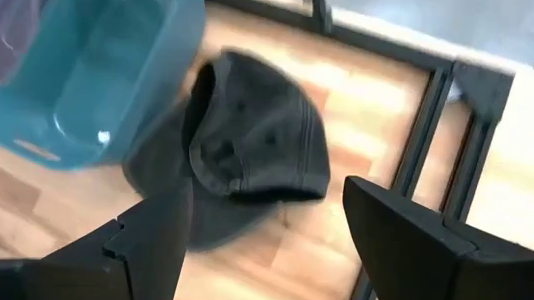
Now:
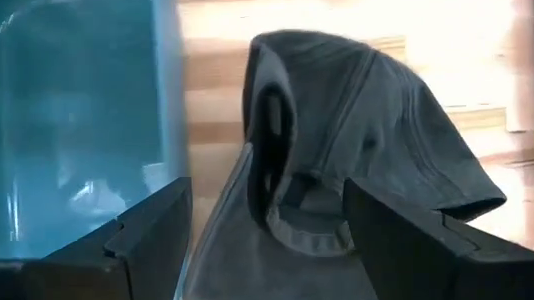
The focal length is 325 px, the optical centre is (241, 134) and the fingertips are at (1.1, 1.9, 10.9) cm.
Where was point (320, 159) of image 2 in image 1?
[239, 137]
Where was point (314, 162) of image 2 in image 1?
[236, 138]
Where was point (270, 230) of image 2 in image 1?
[189, 160]
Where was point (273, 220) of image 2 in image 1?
[194, 154]
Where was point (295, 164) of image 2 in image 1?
[225, 135]
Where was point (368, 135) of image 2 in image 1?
[270, 134]
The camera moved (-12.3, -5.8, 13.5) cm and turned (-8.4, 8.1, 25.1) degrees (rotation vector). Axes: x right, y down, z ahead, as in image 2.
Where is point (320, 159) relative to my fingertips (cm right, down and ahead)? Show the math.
Match in image 1: (239, 137)
Lens distortion: small
With the camera's turn undone = (239, 137) rotated by (8.4, -8.1, -25.1) degrees = (185, 101)
Disparity in x = 185 − 320 = -135 px
Pixels from centre = 185 − 241 = -56 px
Depth = (focal length × move right − pixels from centre × move ahead) ÷ disparity = (325 × (-12.3) − (-56) × 13.5) ÷ (-135) = (-3997.5 − (-756)) ÷ (-135) = -3241.5 ÷ (-135) = 24.0 cm
Right of the camera = (x − centre x) × depth ÷ focal length = (320 − 241) × 24.0 ÷ 325 = 5.8 cm
Down from the camera = (y − centre y) × depth ÷ focal length = (159 − 134) × 24.0 ÷ 325 = 1.8 cm
Offset = (right, down, depth) − fingertips = (5.8, 1.8, 24.0) − (1.1, 1.9, 10.9) = (4.7, -0.1, 13.1) cm
Between the fingers? no
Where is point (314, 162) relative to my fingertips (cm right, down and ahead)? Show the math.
Match in image 1: (236, 138)
Lens distortion: small
With the camera's turn undone = (236, 138) rotated by (8.4, -8.1, -25.1) degrees = (183, 103)
Disparity in x = 183 − 314 = -131 px
Pixels from centre = 183 − 241 = -58 px
Depth = (focal length × move right − pixels from centre × move ahead) ÷ disparity = (325 × (-12.3) − (-58) × 13.5) ÷ (-131) = (-3997.5 − (-783)) ÷ (-131) = -3214.5 ÷ (-131) = 24.5 cm
Right of the camera = (x − centre x) × depth ÷ focal length = (314 − 241) × 24.5 ÷ 325 = 5.5 cm
Down from the camera = (y − centre y) × depth ÷ focal length = (162 − 134) × 24.5 ÷ 325 = 2.1 cm
Offset = (right, down, depth) − fingertips = (5.5, 2.1, 24.5) − (1.1, 1.9, 10.9) = (4.4, 0.2, 13.6) cm
Between the fingers? no
